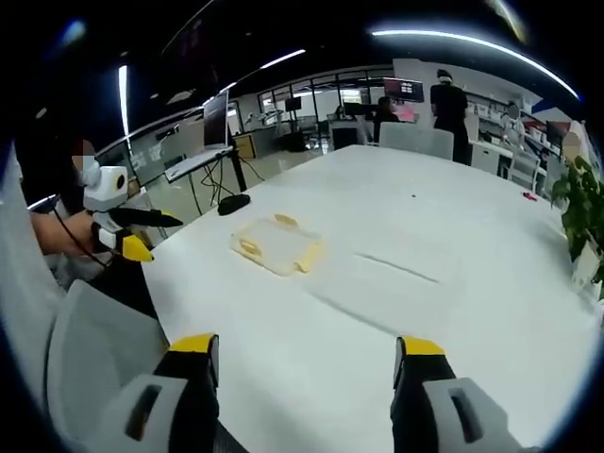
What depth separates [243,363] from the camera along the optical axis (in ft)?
0.641

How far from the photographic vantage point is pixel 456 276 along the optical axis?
24.0 centimetres

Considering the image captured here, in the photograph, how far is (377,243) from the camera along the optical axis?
33.7 centimetres

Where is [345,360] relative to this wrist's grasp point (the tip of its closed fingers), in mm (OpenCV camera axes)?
(36, 76, 59)

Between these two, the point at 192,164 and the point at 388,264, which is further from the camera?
the point at 192,164

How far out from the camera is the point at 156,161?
3.791 m

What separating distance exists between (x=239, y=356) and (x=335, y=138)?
426.5 cm

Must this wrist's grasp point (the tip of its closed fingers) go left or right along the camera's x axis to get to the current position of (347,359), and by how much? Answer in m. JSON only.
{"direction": "right", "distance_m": 0.038}

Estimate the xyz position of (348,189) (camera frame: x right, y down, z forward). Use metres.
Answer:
(0.129, -0.144, 0.540)

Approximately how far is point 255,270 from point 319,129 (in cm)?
501.9

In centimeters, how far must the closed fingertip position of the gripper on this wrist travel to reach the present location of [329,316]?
11.9

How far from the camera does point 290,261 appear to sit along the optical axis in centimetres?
32.9

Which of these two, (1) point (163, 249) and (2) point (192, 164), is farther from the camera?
(2) point (192, 164)

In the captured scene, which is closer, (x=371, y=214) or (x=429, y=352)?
(x=429, y=352)

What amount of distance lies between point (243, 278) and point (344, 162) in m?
0.659

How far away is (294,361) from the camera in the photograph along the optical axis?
194mm

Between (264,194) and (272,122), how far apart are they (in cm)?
471.3

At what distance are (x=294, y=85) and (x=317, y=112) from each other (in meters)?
1.058

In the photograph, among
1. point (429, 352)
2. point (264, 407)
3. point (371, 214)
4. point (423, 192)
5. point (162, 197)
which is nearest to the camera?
point (429, 352)

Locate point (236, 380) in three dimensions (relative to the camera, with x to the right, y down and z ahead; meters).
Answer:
(-0.076, 0.161, 0.177)

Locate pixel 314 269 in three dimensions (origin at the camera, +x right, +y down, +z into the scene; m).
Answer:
(0.018, 0.046, 0.310)

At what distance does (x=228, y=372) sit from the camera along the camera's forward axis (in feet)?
0.611

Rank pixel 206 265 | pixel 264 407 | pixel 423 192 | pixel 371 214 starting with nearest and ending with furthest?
1. pixel 264 407
2. pixel 206 265
3. pixel 371 214
4. pixel 423 192

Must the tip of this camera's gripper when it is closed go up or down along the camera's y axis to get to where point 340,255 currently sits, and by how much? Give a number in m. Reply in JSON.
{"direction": "up", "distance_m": 0.030}

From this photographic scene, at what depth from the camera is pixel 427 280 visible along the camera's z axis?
25.0 cm

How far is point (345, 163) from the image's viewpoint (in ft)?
2.470

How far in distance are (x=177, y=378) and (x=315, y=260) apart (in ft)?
0.927
